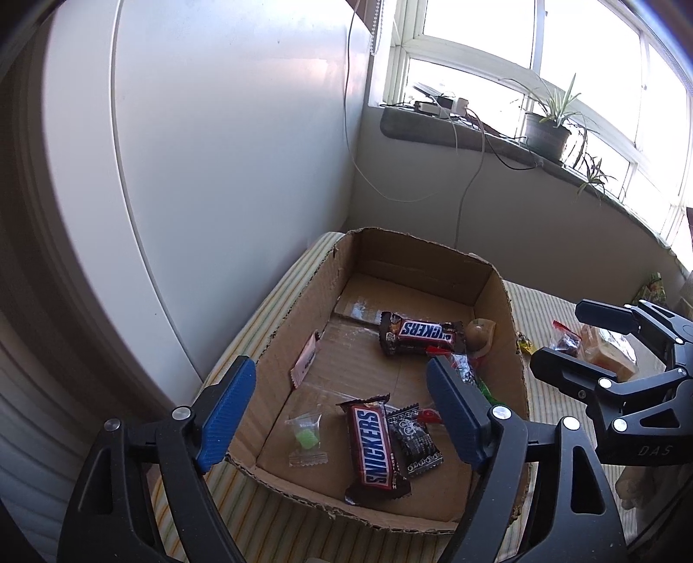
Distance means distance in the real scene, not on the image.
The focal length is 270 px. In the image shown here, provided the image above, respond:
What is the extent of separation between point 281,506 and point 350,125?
608 mm

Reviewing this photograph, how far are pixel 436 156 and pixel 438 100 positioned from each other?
190 millimetres

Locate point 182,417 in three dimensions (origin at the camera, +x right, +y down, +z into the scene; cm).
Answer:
(-5.0, 4.1, 6.6)

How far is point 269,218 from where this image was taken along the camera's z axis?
0.280m

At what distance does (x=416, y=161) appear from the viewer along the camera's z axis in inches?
23.34

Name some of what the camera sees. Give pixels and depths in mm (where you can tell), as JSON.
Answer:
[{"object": "potted plant", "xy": [548, 130]}, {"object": "black packet", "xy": [416, 440], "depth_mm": 159}, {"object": "open cardboard box", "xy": [416, 256], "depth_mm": 290}, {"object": "yellow candy", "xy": [526, 344], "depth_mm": 247}, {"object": "pink sachet", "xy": [306, 362], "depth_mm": 201}, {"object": "green candy", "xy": [308, 438], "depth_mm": 156}]

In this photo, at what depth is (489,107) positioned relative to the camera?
3.222ft

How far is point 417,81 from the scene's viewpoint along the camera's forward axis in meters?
1.006

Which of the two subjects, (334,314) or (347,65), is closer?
(334,314)

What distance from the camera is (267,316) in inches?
10.19

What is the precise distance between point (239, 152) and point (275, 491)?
231mm

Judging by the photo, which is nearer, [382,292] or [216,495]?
[216,495]

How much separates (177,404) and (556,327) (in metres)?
0.431

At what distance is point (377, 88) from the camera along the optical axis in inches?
23.31

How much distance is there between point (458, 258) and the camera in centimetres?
27.4

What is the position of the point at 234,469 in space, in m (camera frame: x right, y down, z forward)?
(-0.073, 0.124, 0.140)

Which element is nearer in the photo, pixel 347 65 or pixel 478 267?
pixel 478 267

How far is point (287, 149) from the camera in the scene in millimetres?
269
